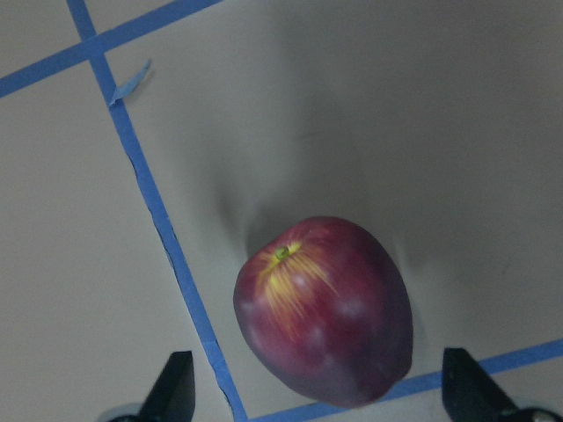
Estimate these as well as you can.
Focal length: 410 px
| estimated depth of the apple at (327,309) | 16.5 centimetres |
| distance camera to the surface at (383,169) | 21.3 centimetres |
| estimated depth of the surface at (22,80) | 22.3 centimetres |
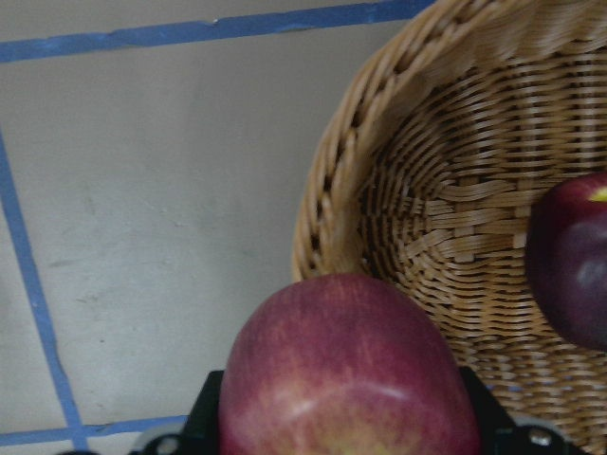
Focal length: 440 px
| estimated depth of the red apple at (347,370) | 10.4 centimetres |
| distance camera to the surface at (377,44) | 23.1 centimetres |
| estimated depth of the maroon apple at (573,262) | 19.8 centimetres |
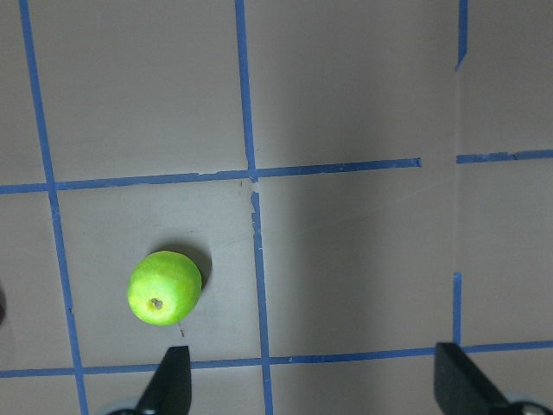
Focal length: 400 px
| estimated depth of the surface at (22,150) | 46.5 centimetres |
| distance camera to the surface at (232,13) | 43.9 centimetres |
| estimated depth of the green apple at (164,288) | 42.1 centimetres |
